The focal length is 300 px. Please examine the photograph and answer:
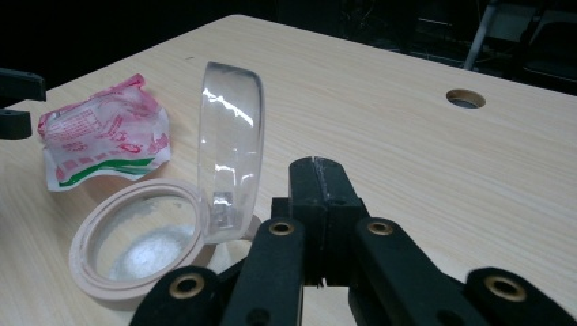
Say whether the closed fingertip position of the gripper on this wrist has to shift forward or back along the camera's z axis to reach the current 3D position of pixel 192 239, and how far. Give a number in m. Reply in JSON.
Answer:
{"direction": "forward", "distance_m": 0.049}

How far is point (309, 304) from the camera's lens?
0.22 m

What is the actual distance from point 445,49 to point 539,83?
1.10 meters

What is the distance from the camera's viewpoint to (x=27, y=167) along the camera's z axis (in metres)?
0.35

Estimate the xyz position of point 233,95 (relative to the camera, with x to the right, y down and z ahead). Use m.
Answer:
(-0.019, -0.023, 0.103)

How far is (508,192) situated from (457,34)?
1.91 m

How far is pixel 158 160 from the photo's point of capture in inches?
12.93

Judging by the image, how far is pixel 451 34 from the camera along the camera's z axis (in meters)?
1.85

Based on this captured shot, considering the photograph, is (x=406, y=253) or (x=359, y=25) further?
(x=359, y=25)

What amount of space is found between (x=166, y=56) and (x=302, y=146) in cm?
36.3

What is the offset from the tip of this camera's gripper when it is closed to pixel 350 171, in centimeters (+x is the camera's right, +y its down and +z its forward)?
(5.8, 0.3, 20.5)

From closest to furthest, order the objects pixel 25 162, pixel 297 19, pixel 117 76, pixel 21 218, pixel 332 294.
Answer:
pixel 332 294 < pixel 21 218 < pixel 25 162 < pixel 117 76 < pixel 297 19

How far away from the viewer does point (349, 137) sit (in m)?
0.36

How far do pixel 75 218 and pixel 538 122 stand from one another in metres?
0.53

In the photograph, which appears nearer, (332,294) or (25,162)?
(332,294)

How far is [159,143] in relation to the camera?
339mm

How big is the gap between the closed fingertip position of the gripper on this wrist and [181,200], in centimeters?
11.3

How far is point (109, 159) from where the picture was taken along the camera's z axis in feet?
0.93

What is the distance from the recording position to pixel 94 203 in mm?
305

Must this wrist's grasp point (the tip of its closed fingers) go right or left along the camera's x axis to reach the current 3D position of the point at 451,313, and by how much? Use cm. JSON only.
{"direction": "right", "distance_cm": 1.7}

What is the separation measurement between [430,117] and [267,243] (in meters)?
0.37

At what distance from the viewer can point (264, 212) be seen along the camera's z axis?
28.3 centimetres

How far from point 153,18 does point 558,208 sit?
1.26m

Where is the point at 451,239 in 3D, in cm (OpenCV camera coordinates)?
(14.1, 6.7, 25.4)

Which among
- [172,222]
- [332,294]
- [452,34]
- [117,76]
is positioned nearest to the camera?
[172,222]

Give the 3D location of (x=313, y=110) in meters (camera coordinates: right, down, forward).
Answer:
(0.035, -0.070, 0.401)

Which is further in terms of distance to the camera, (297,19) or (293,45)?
(297,19)
